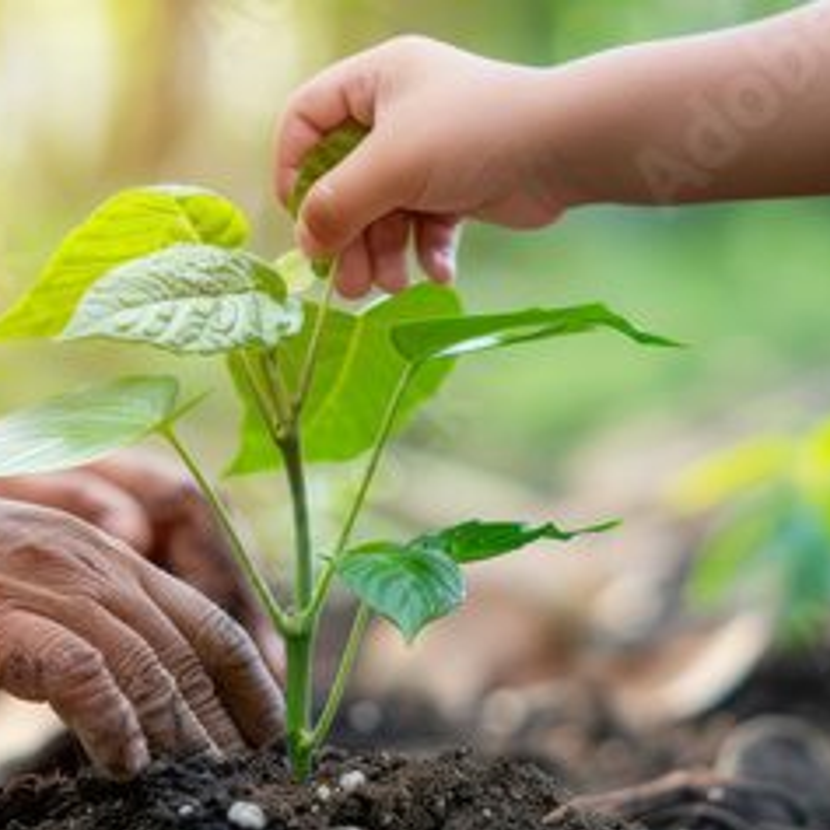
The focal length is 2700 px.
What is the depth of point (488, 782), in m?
0.776
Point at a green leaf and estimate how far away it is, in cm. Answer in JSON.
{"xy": [509, 330], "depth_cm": 77.1}
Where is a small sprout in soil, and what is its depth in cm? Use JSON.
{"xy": [281, 393], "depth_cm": 78.9}
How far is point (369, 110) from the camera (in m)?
0.816
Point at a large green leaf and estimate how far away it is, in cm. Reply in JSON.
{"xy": [113, 250], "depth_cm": 77.8}
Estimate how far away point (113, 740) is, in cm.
74.4
